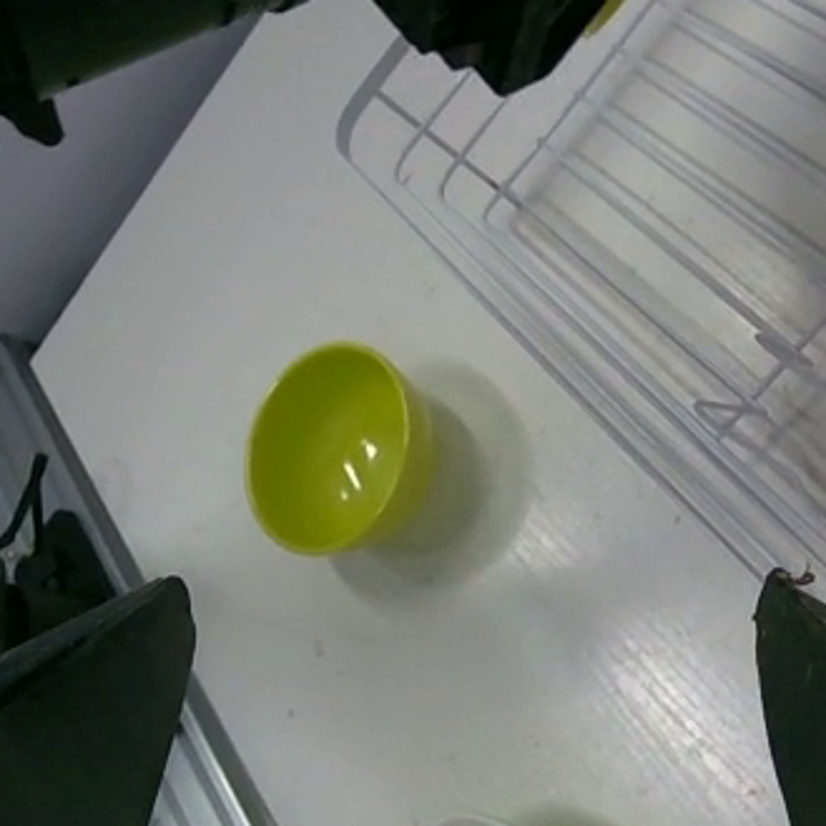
In the picture, would the lime bowl seen at 342,435 be moved right or left to get to the rack seen at 754,217?
=> right
Vertical direction only, in the image: which way is the lime bowl seen at 342,435 from the rack seen at 754,217, up or down?
=> down
